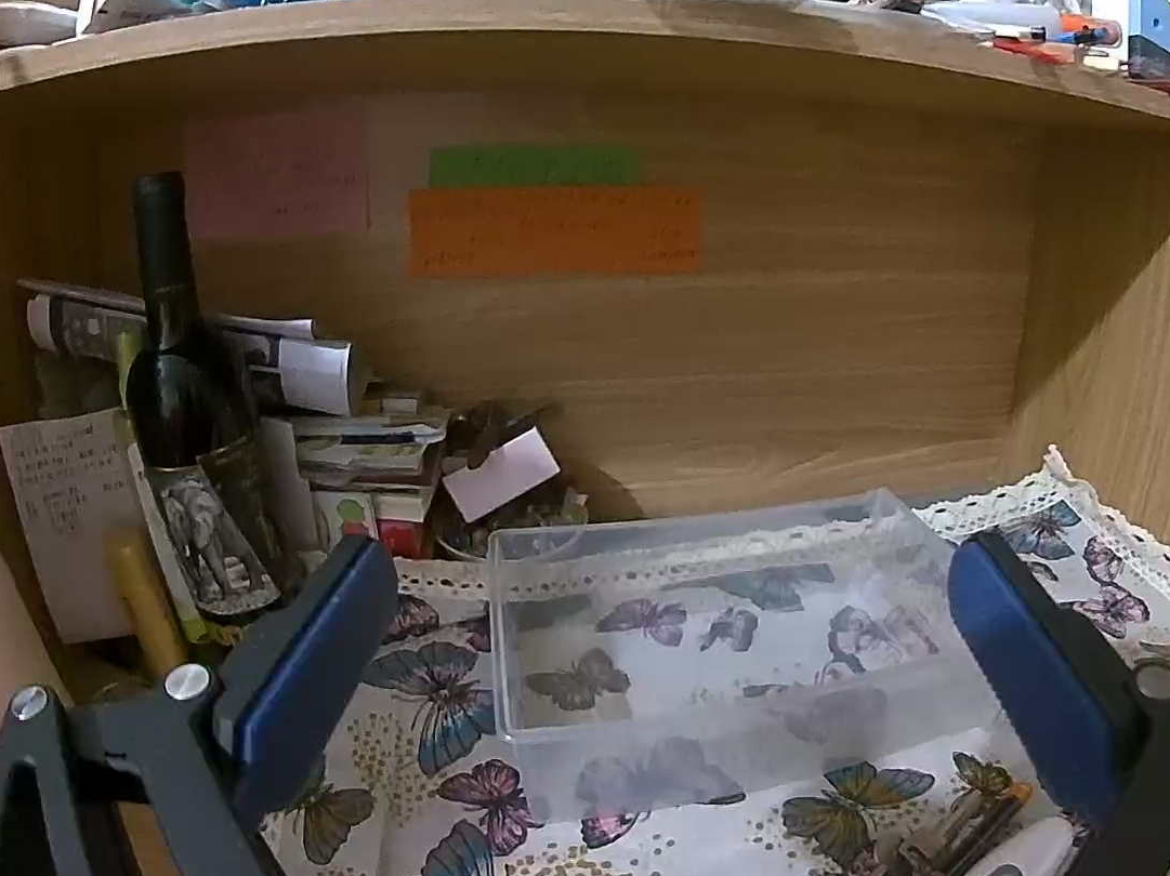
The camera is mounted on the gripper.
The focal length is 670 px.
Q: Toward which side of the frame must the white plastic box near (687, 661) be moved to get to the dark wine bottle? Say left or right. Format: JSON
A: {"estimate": "left"}
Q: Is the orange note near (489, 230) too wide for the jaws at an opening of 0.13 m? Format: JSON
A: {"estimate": false}
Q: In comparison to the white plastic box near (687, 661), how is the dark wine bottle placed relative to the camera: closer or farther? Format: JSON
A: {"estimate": "closer"}
